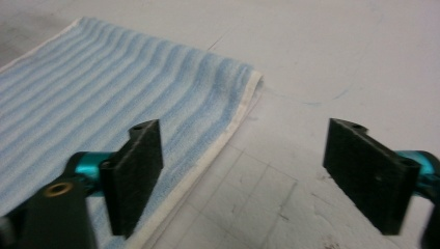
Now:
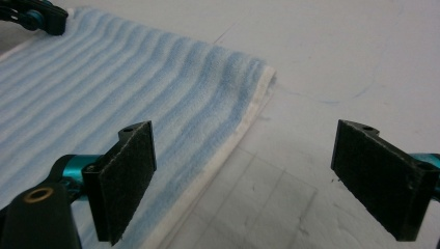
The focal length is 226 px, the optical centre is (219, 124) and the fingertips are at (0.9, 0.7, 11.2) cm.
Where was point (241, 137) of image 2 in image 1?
[231, 135]
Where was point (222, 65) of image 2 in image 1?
[214, 71]
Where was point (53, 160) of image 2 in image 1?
[61, 157]
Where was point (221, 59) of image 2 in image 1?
[213, 65]
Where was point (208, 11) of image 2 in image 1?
[202, 20]
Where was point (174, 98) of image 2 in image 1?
[171, 100]
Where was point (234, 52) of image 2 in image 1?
[225, 58]
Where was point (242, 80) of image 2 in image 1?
[232, 84]
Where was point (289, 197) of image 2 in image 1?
[272, 188]
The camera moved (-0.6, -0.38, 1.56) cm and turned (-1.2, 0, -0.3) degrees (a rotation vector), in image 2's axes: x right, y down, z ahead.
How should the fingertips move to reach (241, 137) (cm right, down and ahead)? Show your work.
In image 1: (231, 135)
Lens distortion: small
Without the rotation = (231, 135) rotated by (1.2, 0, 0.3) degrees = (231, 130)
Disparity in x = 231 - 241 = -10 px
Pixels from centre = 231 - 219 = 12 px
Depth = (focal length * move right - pixels from centre * move ahead) / disparity = (226 * (-0.6) - 12 * 1.56) / (-10) = (-135.6 - 18.72) / (-10) = -154.32 / (-10) = 15.4 cm
Right of the camera = (x - centre x) * depth / focal length = (241 - 219) * 15.4 / 226 = 1.5 cm
Down from the camera = (y - centre y) * depth / focal length = (137 - 124) * 15.4 / 226 = 0.9 cm
Offset = (right, down, depth) - fingertips = (1.5, 0.9, 15.4) - (0.9, 0.7, 11.2) = (0.6, 0.2, 4.2) cm
Between the fingers? no
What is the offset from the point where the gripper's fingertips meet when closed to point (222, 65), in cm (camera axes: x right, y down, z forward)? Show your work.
In image 1: (214, 71)
Lens distortion: small
Without the rotation = (214, 71) rotated by (1.2, 0, 0.3) degrees = (214, 66)
Disparity in x = 214 - 222 = -8 px, too small to triangulate
Depth: about 18.0 cm
Right of the camera = (x - centre x) * depth / focal length = (222 - 219) * 18.0 / 226 = 0.2 cm
Down from the camera = (y - centre y) * depth / focal length = (65 - 124) * 18.0 / 226 = -4.7 cm
Offset = (right, down, depth) - fingertips = (0.2, -4.7, 18.0) - (0.9, 0.7, 11.2) = (-0.7, -5.4, 6.8) cm
Between the fingers? no
